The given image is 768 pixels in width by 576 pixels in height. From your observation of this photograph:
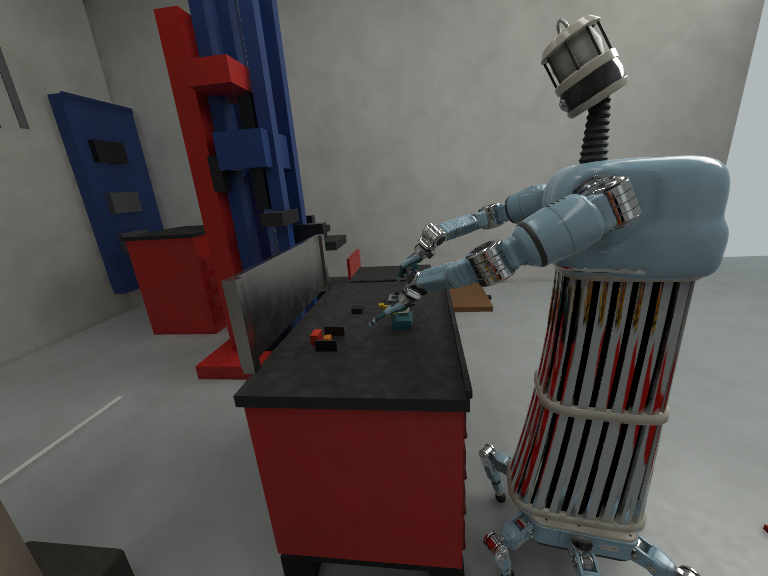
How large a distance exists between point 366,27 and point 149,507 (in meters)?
4.780

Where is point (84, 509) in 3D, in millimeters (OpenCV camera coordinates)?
(-1474, 1090, 1603)

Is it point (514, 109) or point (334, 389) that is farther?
point (514, 109)

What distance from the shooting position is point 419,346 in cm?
117.0

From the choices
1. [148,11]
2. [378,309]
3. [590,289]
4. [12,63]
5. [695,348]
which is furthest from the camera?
[148,11]

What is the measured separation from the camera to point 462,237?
4.432 metres

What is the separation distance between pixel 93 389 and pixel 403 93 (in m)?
4.332

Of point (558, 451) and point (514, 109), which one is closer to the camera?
point (558, 451)

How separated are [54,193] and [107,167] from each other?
2.127 feet

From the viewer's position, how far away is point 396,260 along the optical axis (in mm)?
4638

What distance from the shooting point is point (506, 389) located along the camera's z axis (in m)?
2.280

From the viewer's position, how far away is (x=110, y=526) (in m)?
1.509

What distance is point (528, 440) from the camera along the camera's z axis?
114.5 cm

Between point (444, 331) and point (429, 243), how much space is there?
1.162ft

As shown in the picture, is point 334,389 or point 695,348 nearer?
point 334,389

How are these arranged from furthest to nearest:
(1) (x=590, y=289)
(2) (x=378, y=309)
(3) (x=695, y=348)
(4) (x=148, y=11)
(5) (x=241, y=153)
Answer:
(4) (x=148, y=11) → (3) (x=695, y=348) → (5) (x=241, y=153) → (2) (x=378, y=309) → (1) (x=590, y=289)

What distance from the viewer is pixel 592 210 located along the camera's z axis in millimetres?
670

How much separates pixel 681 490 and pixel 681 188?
1.542 m

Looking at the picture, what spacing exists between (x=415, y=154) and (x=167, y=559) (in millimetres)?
4214

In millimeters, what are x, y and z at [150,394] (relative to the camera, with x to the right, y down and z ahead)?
(-1804, 823, 2516)

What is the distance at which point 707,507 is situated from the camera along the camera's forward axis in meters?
1.408

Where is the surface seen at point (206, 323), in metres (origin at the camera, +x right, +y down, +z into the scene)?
(-1.912, 0.382, 3.507)

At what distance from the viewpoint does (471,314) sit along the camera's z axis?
3.576 metres
